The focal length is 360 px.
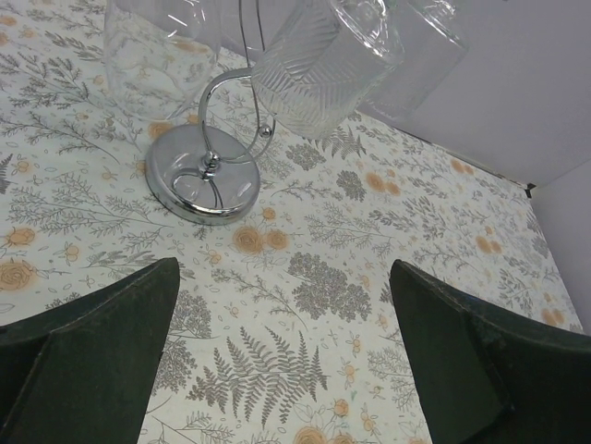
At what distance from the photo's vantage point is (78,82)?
454 millimetres

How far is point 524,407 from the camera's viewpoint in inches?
2.65

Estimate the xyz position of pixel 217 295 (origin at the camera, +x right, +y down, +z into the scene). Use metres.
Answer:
(-0.079, 0.078, 0.402)

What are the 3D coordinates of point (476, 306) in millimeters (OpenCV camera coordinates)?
(50, 22, 96)

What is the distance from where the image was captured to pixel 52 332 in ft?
0.245

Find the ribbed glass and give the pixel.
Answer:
(325, 61)

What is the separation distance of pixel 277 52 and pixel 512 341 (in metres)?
0.199

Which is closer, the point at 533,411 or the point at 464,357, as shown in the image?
the point at 533,411

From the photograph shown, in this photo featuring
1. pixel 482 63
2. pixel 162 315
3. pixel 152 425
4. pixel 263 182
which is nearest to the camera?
pixel 162 315

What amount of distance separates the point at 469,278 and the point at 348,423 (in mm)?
361

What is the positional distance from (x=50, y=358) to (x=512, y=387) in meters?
0.091

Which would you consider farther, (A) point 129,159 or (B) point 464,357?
(A) point 129,159

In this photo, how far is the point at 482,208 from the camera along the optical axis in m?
0.770

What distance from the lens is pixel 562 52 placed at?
2.126 feet

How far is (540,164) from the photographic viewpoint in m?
0.889

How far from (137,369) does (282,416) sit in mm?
303

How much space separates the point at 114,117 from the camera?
453mm

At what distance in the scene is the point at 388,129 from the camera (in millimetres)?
749
